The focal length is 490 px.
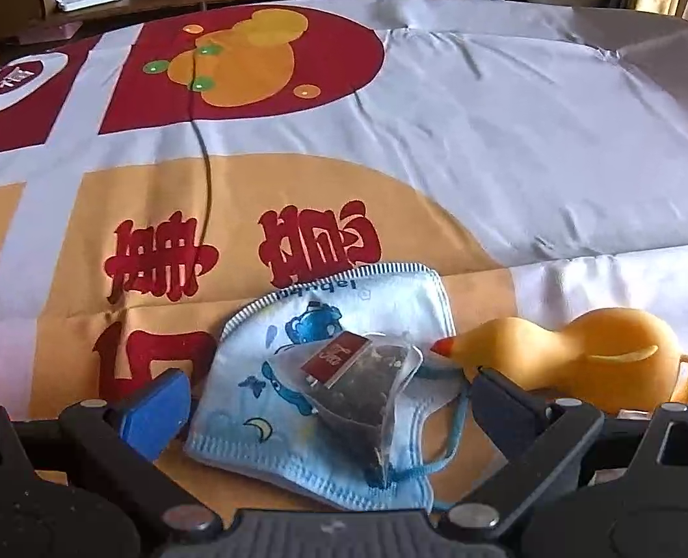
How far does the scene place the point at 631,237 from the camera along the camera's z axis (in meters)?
0.25

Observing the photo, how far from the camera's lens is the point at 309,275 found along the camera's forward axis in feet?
0.72

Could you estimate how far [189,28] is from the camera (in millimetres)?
384

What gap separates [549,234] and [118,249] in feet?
0.73

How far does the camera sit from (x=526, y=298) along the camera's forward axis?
0.691ft

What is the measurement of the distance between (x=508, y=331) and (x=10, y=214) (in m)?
0.26

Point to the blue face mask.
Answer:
(336, 327)

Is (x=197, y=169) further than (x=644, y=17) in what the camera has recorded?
No

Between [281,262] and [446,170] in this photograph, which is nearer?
[281,262]

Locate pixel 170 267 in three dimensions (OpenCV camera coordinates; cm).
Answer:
(-7.9, -0.5, 21.4)

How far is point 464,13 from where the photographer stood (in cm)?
44.7

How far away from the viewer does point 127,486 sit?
0.213 feet

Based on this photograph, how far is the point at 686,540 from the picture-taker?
1.80 inches

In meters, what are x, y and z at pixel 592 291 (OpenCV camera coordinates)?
(0.120, 0.007, 0.215)

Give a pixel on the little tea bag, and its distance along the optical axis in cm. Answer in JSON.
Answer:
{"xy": [367, 372], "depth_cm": 15.4}

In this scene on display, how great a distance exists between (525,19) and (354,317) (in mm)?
451

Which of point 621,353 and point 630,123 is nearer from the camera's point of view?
point 621,353

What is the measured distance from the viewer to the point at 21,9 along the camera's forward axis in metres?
1.15

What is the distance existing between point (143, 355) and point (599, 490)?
0.550ft
